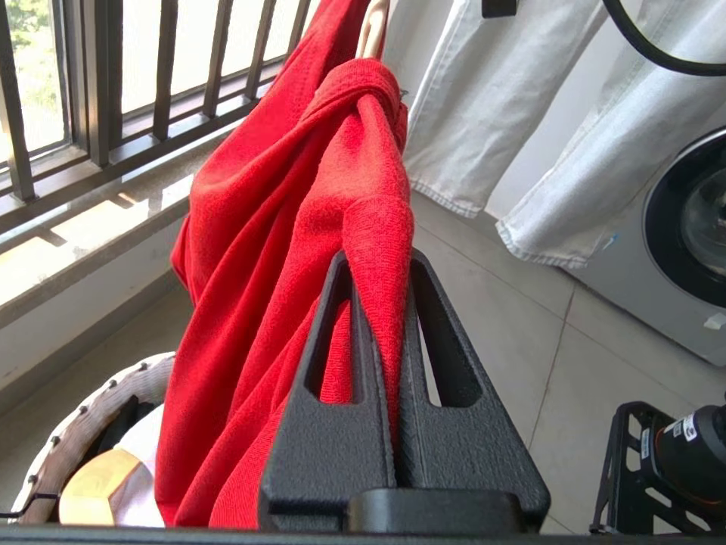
If I drew a straight line from the surface at (589,373) to the surface at (110,103), how long would it be?
129.1 centimeters

Report the point-to-point distance between the surface at (208,124) and the surface at (597,170).
68.3 centimeters

The surface at (208,124) vs the surface at (488,129): is the first one farther from the camera? Answer yes or no.
yes

Depth reading at the surface at (35,249)?
69.0 centimeters

The surface at (589,373) and the surface at (597,170): which is further from the camera?
the surface at (589,373)

distance from camera to the surface at (110,103)?
73.3 centimeters

So how far away from us is the surface at (723,205) in this picture?
143.3 centimeters

